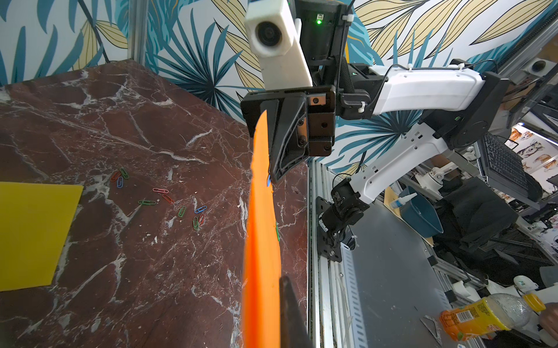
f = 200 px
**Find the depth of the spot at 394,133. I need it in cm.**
Roughly 72.9cm from the viewpoint.

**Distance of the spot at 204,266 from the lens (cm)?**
Estimated at 34.7cm.

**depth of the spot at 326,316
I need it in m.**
Roughly 0.397m.

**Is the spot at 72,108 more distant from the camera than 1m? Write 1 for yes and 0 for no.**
0

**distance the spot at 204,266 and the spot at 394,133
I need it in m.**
Roughly 0.743m in a straight line.

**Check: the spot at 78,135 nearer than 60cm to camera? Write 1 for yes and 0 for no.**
1

